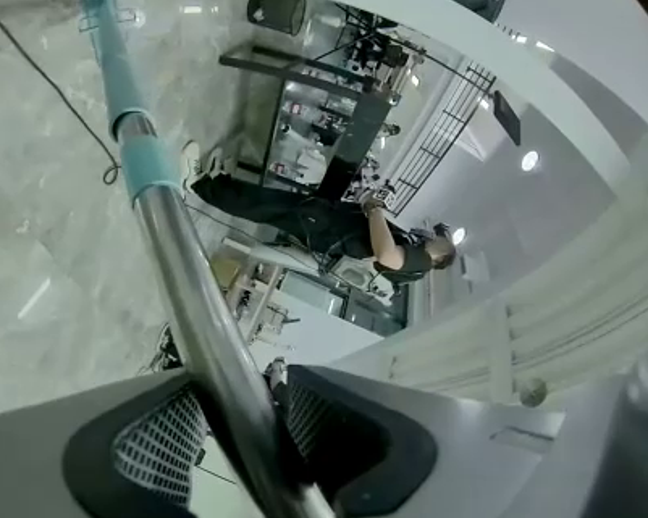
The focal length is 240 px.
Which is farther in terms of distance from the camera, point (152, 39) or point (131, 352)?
point (131, 352)

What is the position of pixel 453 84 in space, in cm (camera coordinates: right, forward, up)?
(365.5, 560.0, 442.8)

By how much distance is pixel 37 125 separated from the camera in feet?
0.889

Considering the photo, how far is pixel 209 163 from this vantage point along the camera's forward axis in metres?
1.316

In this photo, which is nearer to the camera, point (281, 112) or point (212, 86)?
point (212, 86)

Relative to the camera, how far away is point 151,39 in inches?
19.09

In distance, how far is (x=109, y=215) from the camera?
0.671 m

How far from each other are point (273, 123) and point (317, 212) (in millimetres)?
586

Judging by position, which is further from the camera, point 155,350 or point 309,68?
point 155,350

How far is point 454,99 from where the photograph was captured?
5.943m

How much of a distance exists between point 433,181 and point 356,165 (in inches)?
297.14

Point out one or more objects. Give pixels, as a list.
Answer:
- teal collar (146, 162)
- metal pole (218, 359)

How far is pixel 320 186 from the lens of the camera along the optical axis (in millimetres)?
1409

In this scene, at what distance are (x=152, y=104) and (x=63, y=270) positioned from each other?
702 mm

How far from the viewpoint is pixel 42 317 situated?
468 millimetres

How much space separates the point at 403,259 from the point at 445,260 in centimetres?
35.1

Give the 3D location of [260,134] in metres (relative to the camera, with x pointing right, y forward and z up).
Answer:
(-0.452, 1.736, 0.982)

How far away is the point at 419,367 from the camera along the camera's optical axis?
3.149 m
